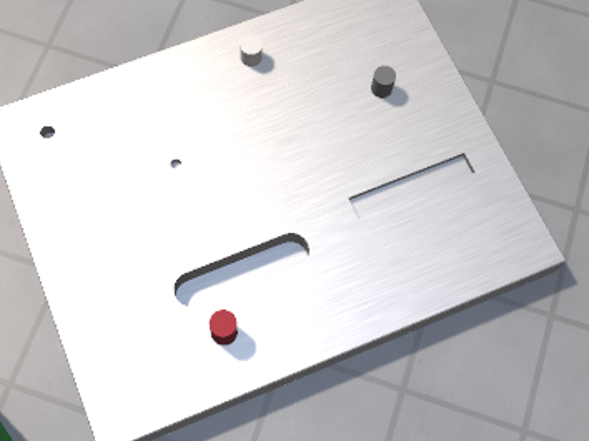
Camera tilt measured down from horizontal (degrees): 69
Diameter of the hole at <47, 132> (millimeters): 6
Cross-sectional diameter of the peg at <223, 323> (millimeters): 11
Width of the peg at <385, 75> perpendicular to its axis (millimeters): 9
